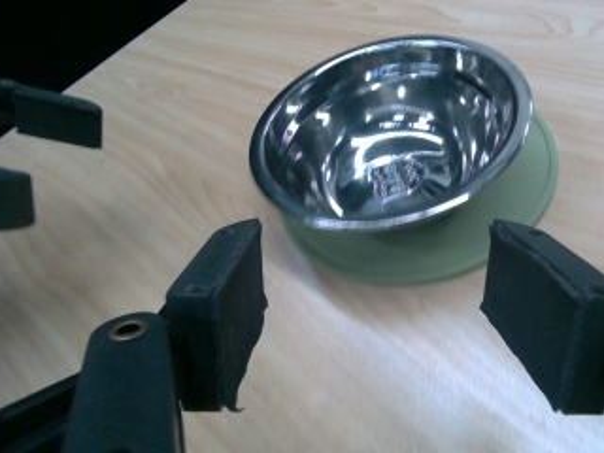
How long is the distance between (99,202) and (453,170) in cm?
26.1

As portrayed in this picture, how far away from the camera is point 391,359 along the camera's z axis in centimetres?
17.6

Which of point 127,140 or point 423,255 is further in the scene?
point 127,140

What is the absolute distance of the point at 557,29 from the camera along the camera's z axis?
268mm

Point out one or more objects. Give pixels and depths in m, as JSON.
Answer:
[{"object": "bowl", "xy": [393, 133], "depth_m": 0.239}, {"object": "mat", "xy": [467, 242], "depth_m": 0.192}]

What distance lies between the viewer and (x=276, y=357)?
0.645 feet

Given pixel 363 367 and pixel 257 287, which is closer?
pixel 257 287

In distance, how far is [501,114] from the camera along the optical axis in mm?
186

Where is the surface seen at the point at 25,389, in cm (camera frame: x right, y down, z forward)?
(-15.2, 9.0, 24.0)

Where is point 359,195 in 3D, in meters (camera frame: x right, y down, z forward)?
(0.033, -0.018, 0.230)

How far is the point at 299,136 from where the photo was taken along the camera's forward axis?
0.24m

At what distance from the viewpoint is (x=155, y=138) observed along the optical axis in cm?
35.5

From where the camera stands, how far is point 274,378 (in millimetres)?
190

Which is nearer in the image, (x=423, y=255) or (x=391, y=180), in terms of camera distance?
(x=423, y=255)

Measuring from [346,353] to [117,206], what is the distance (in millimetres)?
215

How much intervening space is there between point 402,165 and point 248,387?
14.3 centimetres

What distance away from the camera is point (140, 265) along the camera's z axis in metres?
0.27

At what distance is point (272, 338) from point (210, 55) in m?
0.32
